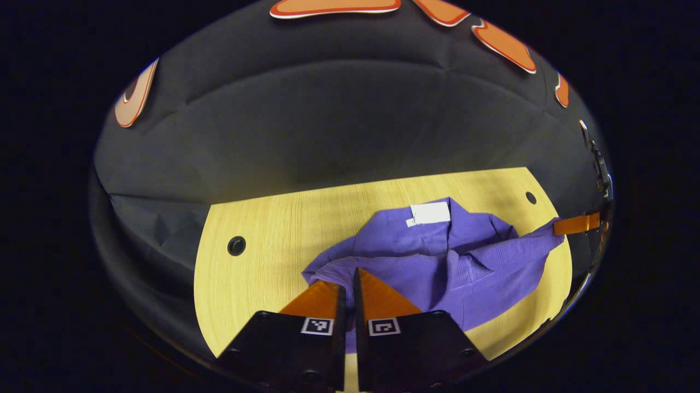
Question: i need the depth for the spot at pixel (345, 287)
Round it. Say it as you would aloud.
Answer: Twelve centimetres.

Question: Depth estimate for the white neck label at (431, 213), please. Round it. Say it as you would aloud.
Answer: Thirty-three centimetres.

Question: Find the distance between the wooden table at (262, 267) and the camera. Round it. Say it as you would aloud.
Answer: Thirty-one centimetres.

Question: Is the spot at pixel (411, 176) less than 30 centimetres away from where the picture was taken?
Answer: No.

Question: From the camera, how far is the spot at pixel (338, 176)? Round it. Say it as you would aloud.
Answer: Thirty-six centimetres.

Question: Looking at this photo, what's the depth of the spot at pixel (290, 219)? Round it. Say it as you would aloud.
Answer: Thirty-seven centimetres.

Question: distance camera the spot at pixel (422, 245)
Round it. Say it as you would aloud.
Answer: Thirty-one centimetres.

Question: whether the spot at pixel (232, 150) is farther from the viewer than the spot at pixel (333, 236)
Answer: No.

